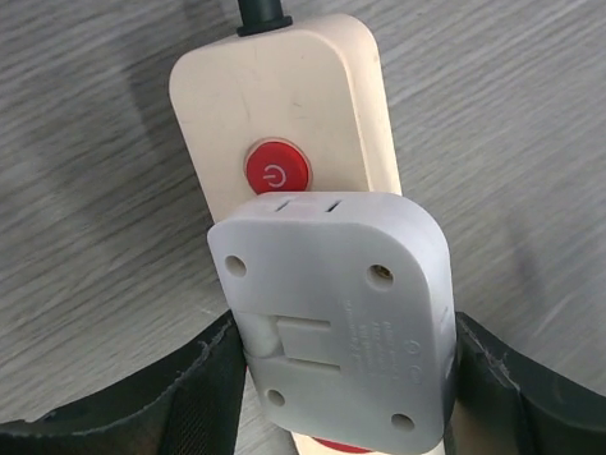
1. Reading the image from its top edge downward, does the beige power strip located at <281, 111> come after the white plug located at <336, 279>?
no
2. A horizontal line sweeps down the photo from the top edge. Which of the white plug located at <336, 279> or the beige power strip located at <281, 111> does it touch first?
the beige power strip
